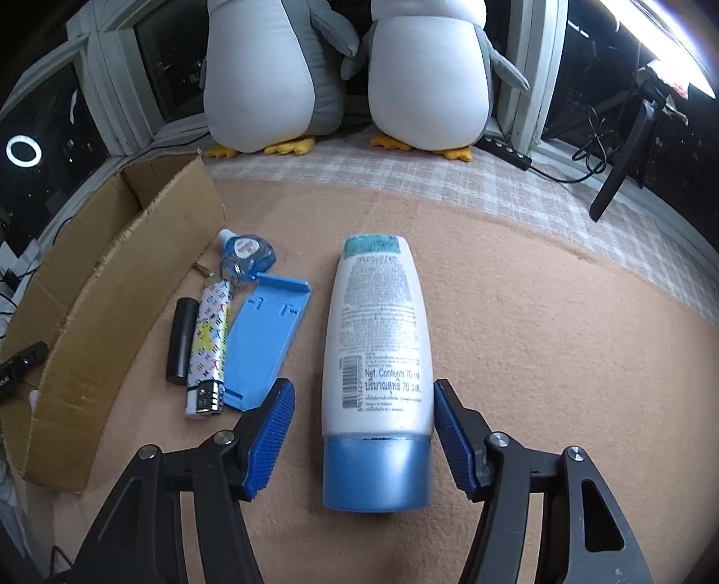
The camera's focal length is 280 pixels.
The white lotion bottle located at 378,394 or the patterned lighter located at 206,373: which is more compact in the real world? the patterned lighter
Can you tell me if the patterned lighter located at 206,373 is right or left of the white lotion bottle located at 378,394 in this shot? left
